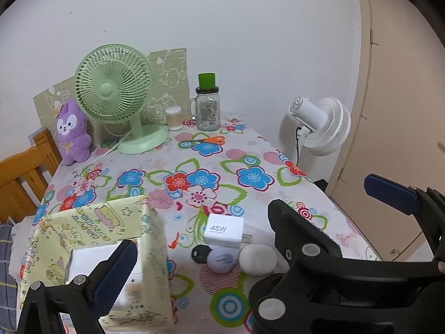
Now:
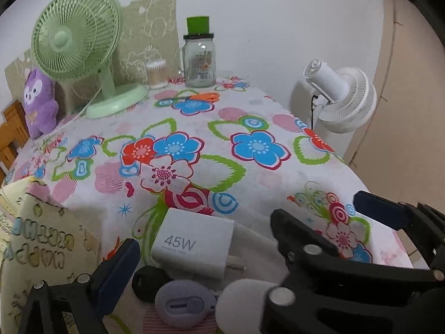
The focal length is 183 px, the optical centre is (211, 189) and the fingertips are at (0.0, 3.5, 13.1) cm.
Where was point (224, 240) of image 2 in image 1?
[240, 227]
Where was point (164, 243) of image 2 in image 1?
[210, 229]
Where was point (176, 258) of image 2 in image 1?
[217, 236]
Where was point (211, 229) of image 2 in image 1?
[233, 221]
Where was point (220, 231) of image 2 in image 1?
[237, 223]
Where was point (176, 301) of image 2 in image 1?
[219, 257]
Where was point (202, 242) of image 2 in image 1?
[229, 227]
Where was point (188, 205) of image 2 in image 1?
[217, 212]
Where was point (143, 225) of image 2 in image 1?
[192, 225]
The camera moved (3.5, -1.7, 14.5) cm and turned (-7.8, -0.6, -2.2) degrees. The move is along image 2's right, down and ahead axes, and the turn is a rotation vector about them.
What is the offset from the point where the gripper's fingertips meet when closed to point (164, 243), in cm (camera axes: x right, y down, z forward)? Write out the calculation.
Same point in image 1: (210, 229)
Lens distortion: small
Corrected for the turn = (210, 229) rotated by (7.8, 0.6, 2.2) degrees = (211, 203)
Parallax in x = 211 − 164 = 47 px
Pixels from centre = 211 − 211 = 0 px
Depth = (focal length × move right − pixels from centre × move ahead) ÷ parallax = (183 × 3.5 − 0 × 14.5) ÷ 47 = (640.5 − 0) ÷ 47 = 640.5 ÷ 47 = 13.6 cm
Right of the camera ≈ -3.7 cm
Down from the camera ≈ 4.3 cm
Offset = (right, down, depth) − fingertips = (-3.7, 4.3, 13.6) − (0.0, 3.5, 13.1) = (-3.7, 0.8, 0.5) cm
Between the fingers? maybe
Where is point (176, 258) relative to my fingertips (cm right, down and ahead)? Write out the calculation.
Same point in image 1: (217, 236)
Lens distortion: small
Corrected for the turn = (217, 236) rotated by (7.8, 0.6, 2.2) degrees = (217, 210)
Parallax in y = 210 − 258 = -48 px
Pixels from centre = 210 − 189 = 21 px
Depth = (focal length × move down − pixels from centre × move ahead) ÷ parallax = (183 × (-1.7) − 21 × 14.5) ÷ (-48) = (-311.1 − 304.5) ÷ (-48) = -615.6 ÷ (-48) = 12.8 cm
Right of the camera ≈ -2.6 cm
Down from the camera ≈ 5.2 cm
Offset = (right, down, depth) − fingertips = (-2.6, 5.2, 12.8) − (0.0, 3.5, 13.1) = (-2.6, 1.7, -0.3) cm
Between the fingers? maybe
